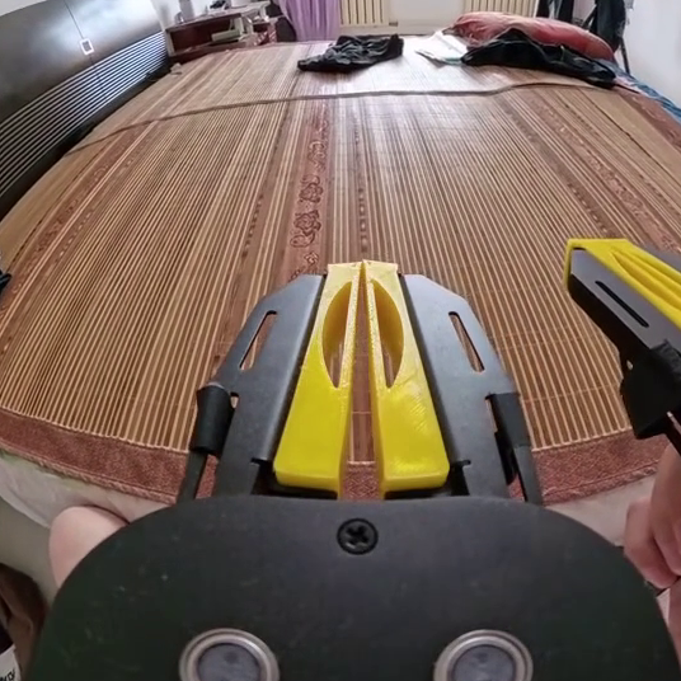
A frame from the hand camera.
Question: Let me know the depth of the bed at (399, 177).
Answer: 101.5 centimeters.

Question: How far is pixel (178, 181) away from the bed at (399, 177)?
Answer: 79.9 centimeters.

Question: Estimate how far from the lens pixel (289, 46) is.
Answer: 224.1 centimeters.

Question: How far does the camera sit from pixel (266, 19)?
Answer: 326.2 centimeters.

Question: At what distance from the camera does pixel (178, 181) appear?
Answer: 114.2 centimeters.

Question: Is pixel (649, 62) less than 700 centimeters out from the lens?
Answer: Yes.

